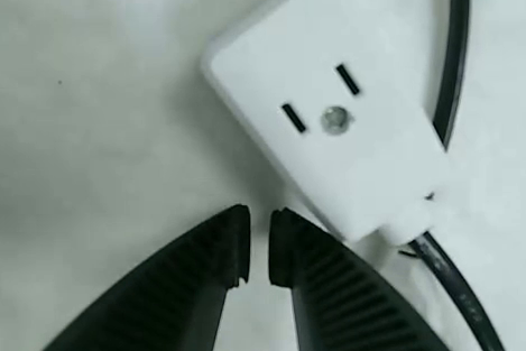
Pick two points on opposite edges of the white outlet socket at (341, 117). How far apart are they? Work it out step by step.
True size: about 6.5 cm
Opposite edges: (258, 9), (426, 227)
Apparent size = sqrt((426 - 258)^2 + (227 - 9)^2) = 275 px
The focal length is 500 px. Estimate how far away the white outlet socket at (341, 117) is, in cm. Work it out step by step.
Depth = focal length * true size / apparent size = 500 * 6.5 / 275 = 11.8 cm
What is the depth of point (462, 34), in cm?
12.0
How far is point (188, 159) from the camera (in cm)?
13.1
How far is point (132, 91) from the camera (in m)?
0.13
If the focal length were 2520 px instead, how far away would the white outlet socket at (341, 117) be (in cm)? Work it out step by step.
Depth = focal length * true size / apparent size = 2520 * 6.5 / 275 = 59.6 cm
